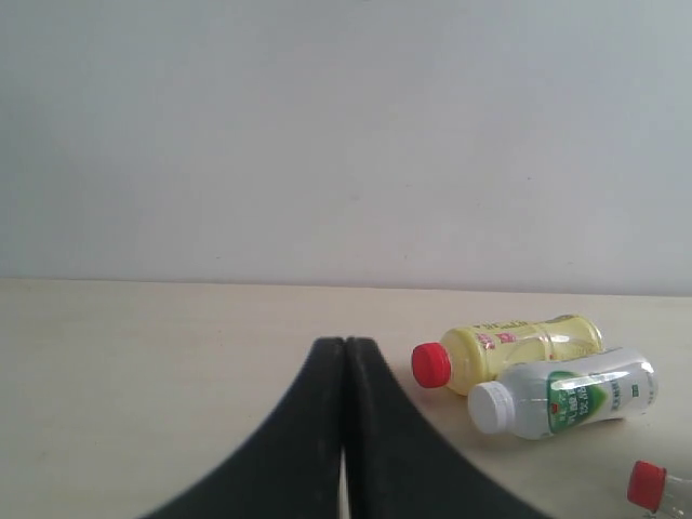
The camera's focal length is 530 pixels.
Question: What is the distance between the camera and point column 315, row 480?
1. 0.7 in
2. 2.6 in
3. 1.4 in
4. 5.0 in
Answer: 2.

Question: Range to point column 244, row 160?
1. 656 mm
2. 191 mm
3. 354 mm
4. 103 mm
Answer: 1.

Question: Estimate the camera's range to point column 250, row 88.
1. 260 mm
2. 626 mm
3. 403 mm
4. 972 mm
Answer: 2.

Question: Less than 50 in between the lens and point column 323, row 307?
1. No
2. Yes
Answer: 2.

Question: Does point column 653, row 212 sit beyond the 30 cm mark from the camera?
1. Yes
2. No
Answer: 1.

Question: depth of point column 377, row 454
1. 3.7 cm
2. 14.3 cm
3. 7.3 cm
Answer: 3.

